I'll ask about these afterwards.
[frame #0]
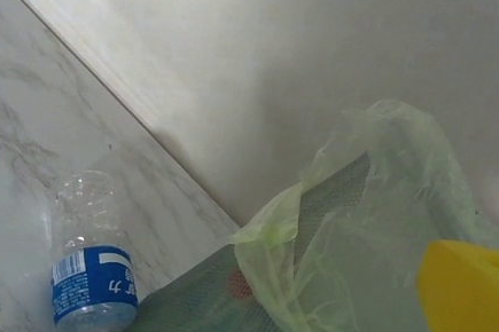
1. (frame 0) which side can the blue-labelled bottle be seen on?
left
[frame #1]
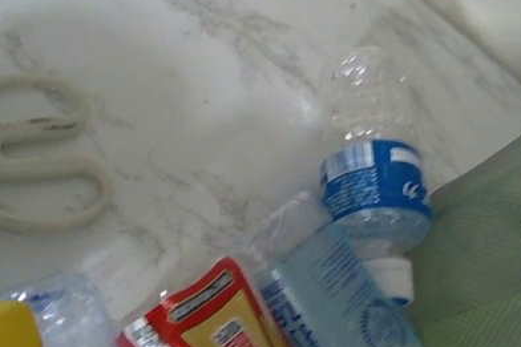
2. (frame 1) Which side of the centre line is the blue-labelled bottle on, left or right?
right
